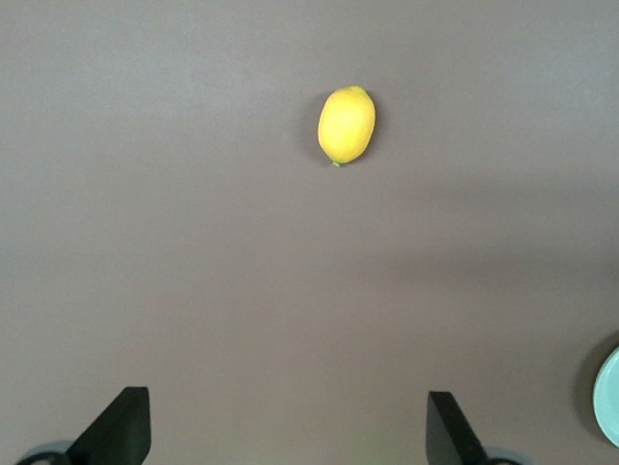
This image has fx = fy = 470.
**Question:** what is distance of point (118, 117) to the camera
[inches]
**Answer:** 23.2 inches

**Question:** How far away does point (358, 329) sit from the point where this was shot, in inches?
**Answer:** 25.1 inches

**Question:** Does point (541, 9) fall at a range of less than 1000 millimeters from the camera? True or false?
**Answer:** true

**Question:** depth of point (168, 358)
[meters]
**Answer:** 0.662 meters

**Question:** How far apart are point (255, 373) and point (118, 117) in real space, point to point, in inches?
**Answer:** 15.1 inches

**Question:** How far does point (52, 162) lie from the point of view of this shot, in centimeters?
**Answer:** 60.7 centimeters

